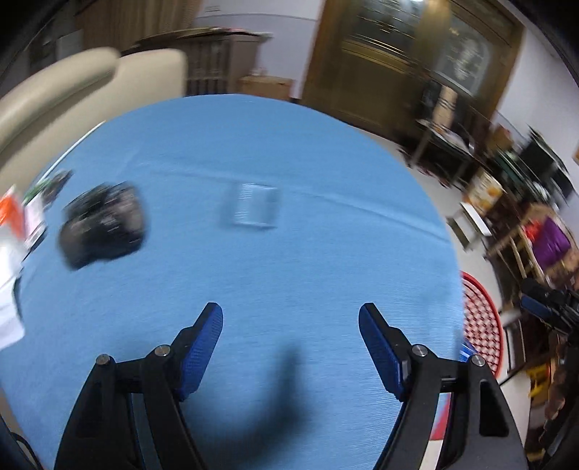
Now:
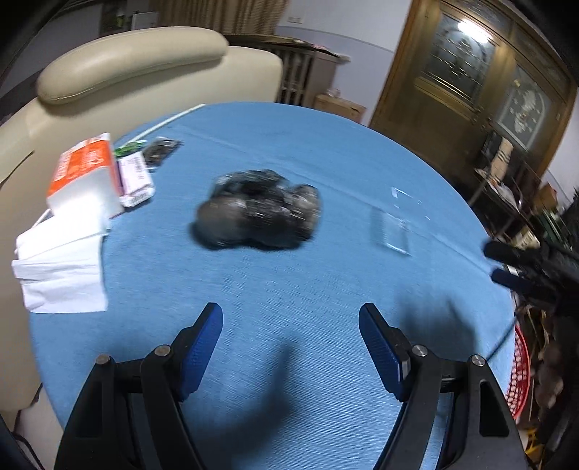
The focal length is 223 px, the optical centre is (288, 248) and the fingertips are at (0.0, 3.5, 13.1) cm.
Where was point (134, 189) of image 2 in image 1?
[32, 231]
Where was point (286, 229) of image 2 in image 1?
[114, 236]
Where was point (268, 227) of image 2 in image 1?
[99, 238]
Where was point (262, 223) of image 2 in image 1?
[94, 236]
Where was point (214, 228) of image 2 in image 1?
[71, 250]
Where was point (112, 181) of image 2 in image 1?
[14, 231]
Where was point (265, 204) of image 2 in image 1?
[94, 219]
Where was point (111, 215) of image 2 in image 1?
[22, 258]
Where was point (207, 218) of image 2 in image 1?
[64, 243]
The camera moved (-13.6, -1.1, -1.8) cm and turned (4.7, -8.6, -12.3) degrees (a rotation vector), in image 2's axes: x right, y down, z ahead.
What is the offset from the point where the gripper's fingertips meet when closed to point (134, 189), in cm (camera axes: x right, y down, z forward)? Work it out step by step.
Match in image 1: (32, 231)
Lens distortion: too large to triangulate
Depth by eye ≈ 22.6 cm
Right of the camera ≈ -19.5 cm
Down from the camera ≈ -7.5 cm
From the fingertips = (right, down, depth) − fingertips = (-19.5, -7.5, 22.6) − (0.0, 3.5, 13.1) = (-19.5, -11.0, 9.5) cm
Would closing now pinch that exact spot? no
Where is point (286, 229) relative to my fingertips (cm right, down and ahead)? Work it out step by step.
Match in image 1: (114, 236)
Lens distortion: too large to triangulate
Depth by eye ≈ 21.4 cm
Right of the camera = (x − centre x) × depth / focal length = (286 − 288) × 21.4 / 223 = -0.2 cm
Down from the camera = (y − centre y) × depth / focal length = (229 − 248) × 21.4 / 223 = -1.8 cm
From the fingertips = (right, down, depth) − fingertips = (-0.2, -1.8, 21.4) − (0.0, 3.5, 13.1) = (-0.2, -5.3, 8.3) cm
Would closing now pinch that exact spot? no
